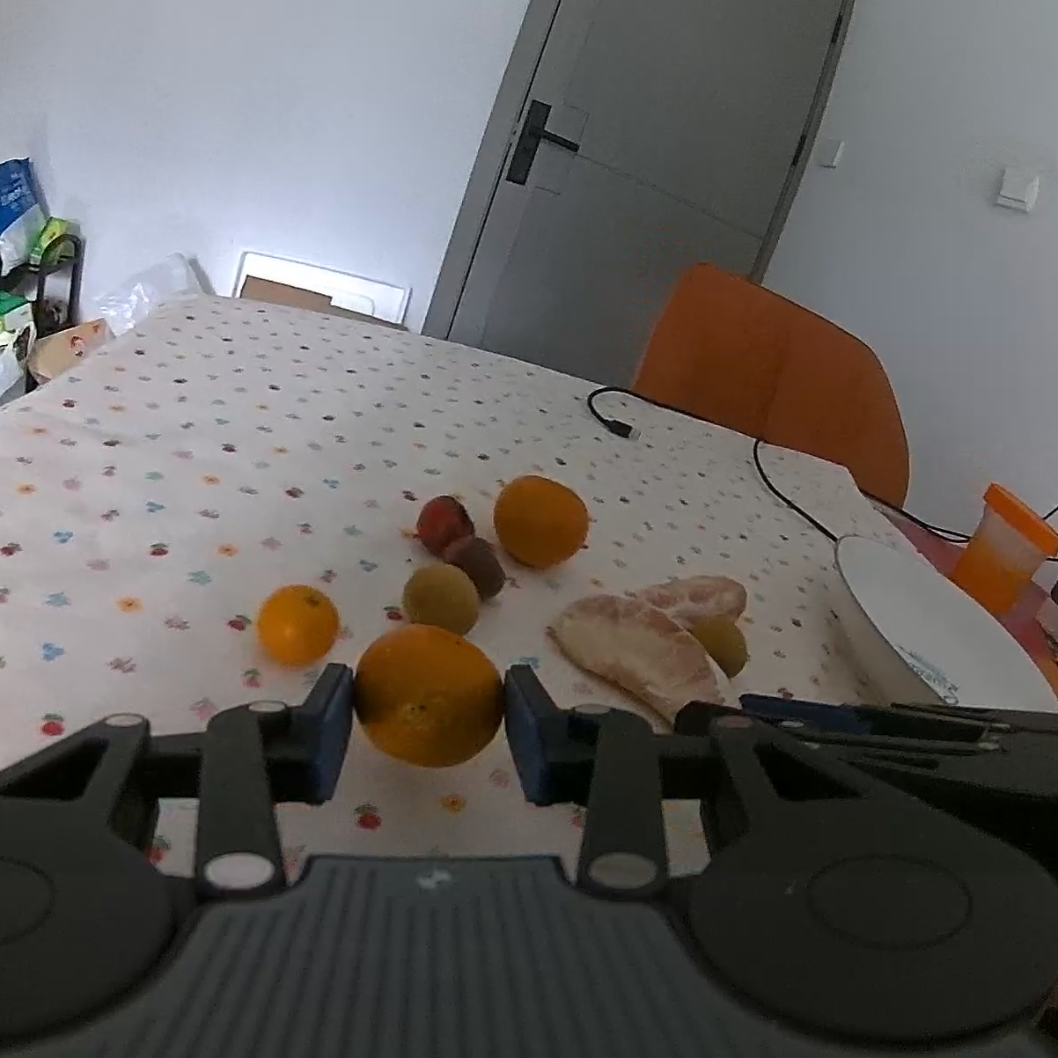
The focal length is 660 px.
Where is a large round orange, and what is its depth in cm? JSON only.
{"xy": [299, 626], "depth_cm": 19.1}
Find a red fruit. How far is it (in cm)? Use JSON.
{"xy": [441, 522], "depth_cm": 26.8}
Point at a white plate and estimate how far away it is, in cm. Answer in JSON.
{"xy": [925, 642], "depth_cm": 33.9}
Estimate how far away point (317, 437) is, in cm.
33.6
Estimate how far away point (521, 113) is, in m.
1.405
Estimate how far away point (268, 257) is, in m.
1.581
